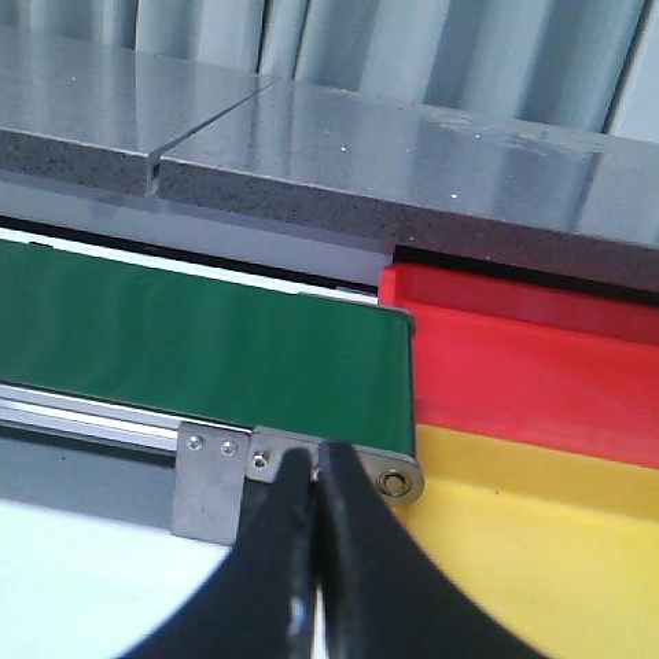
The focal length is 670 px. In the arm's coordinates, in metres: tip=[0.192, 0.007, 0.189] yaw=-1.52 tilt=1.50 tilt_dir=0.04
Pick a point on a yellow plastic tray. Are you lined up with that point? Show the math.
Yellow plastic tray: pixel (593, 548)
Where the gripper would land if it went straight down: below the picture
Gap right in the picture ≈ 0.169 m
Gap up in the picture ≈ 0.190 m
Picture right, in the arm's axes = (cos(yaw), sin(yaw)) = (cos(-1.52), sin(-1.52)) = (0.051, -0.999)
Picture up, in the arm's axes = (-sin(yaw), cos(yaw)) = (0.999, 0.051)
Move = gap right × picture right + gap up × picture up = 0.169 × (0.051, -0.999) + 0.190 × (0.999, 0.051) = (0.198, -0.159) m
New position = tip + move = (0.192, 0.007) + (0.198, -0.159) = (0.390, -0.152) m
Length of the move = √(0.198² + (-0.159)²) = 0.254 m
Lined up (within 0.02 m)? 0.254 ≥ 0.02, so no
